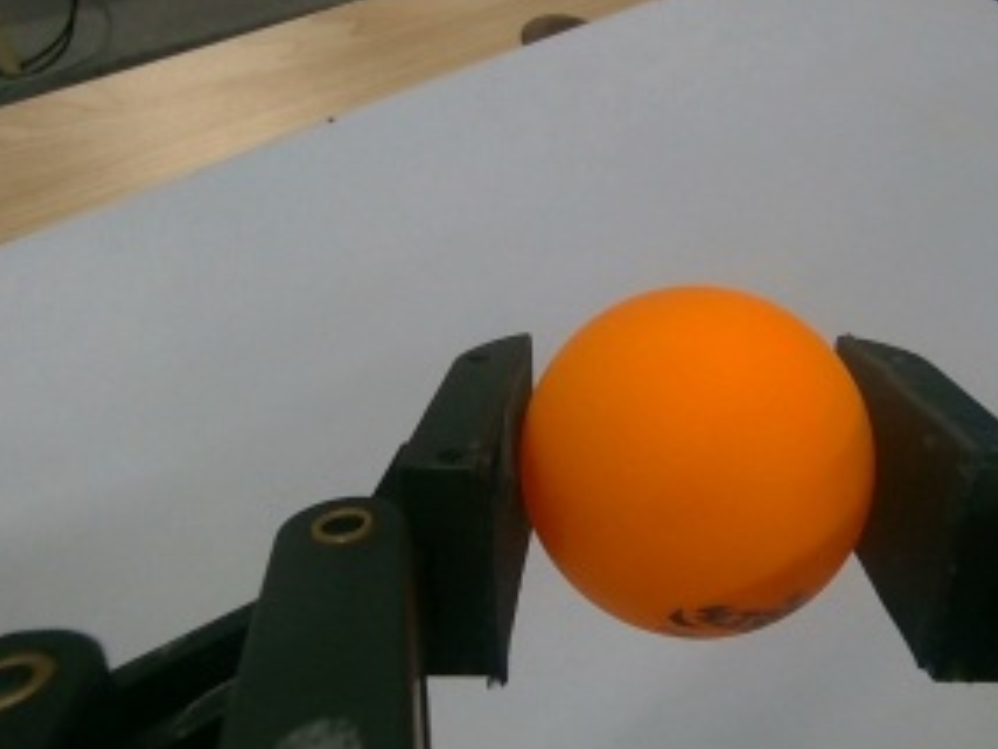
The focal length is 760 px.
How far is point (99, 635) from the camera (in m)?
0.206
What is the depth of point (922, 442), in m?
0.082
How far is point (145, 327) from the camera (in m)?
0.260
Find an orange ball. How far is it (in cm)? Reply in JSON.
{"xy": [695, 460], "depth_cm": 7.9}
